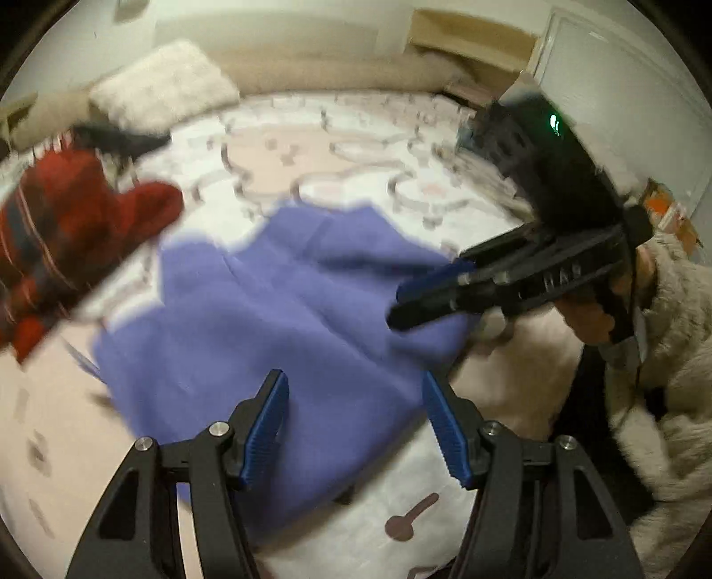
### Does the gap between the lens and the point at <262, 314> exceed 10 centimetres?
yes

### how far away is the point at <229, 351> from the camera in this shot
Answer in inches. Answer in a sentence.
The estimated depth of the point at <229, 351> from the camera is 5 inches.

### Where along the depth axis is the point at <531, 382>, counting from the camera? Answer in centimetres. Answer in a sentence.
Measured from the camera, the point at <531, 382> is 21 centimetres away.

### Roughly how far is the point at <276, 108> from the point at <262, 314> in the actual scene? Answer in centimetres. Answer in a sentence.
The direct distance between the point at <276, 108> and the point at <262, 314> works out to 77 centimetres.

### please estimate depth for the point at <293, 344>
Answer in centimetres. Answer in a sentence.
Looking through the camera, the point at <293, 344> is about 14 centimetres away.

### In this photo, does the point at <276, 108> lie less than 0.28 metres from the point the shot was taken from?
no

